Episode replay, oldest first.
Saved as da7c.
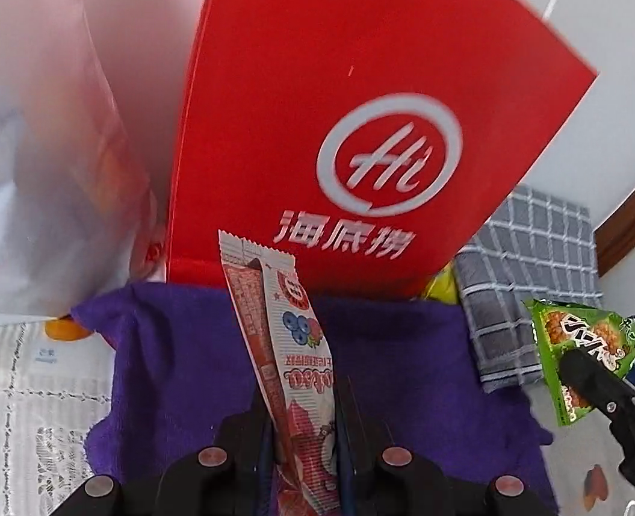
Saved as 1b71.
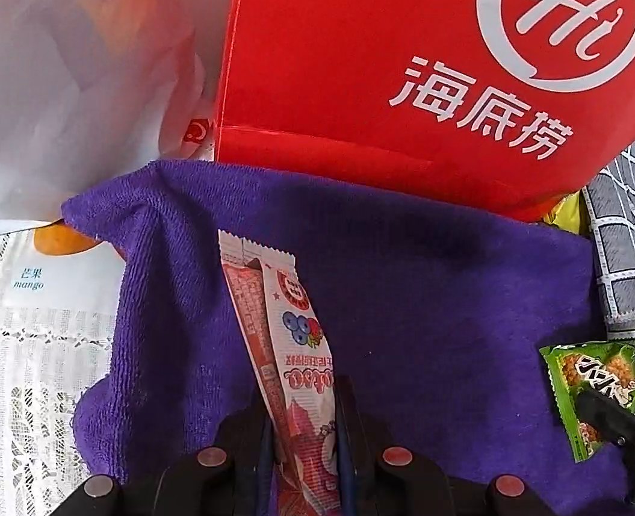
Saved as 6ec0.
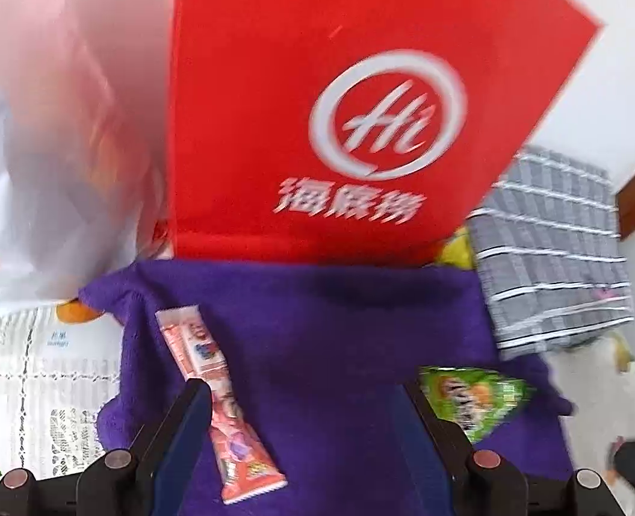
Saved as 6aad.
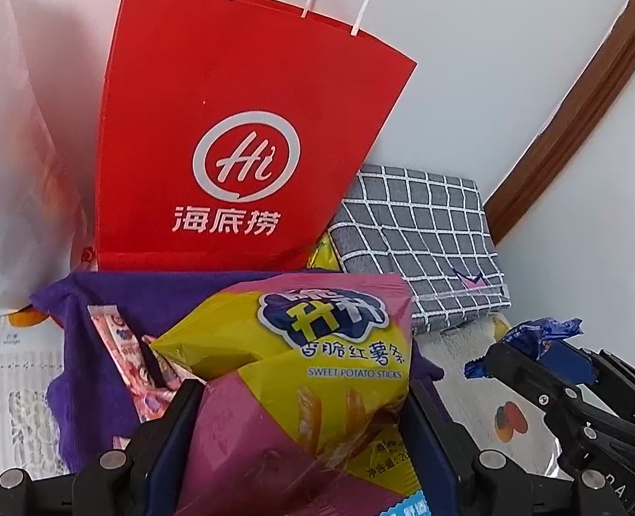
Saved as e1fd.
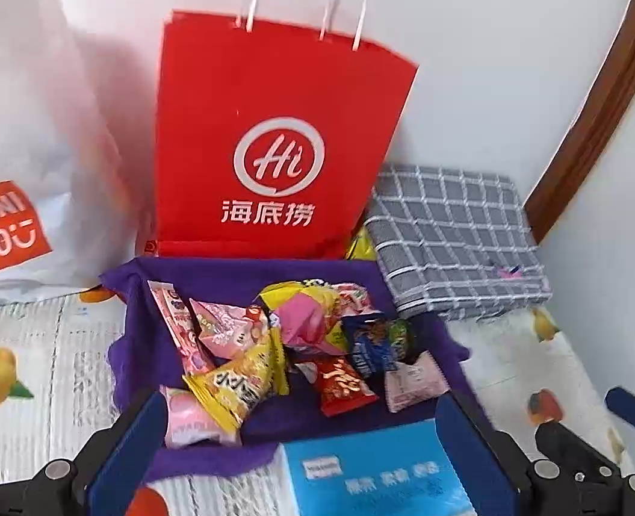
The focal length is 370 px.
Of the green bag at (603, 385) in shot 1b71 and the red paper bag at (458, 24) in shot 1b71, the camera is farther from the green bag.
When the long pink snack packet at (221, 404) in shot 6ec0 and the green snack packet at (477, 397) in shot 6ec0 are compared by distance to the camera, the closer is the long pink snack packet.
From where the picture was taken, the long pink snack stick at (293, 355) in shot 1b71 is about 9.8 centimeters away.
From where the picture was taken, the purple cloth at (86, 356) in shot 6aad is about 23.7 centimeters away.
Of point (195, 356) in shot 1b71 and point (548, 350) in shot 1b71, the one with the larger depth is point (548, 350) in shot 1b71.
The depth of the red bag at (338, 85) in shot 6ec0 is 16.3 centimeters.
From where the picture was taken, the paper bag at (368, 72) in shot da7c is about 15.3 centimeters away.
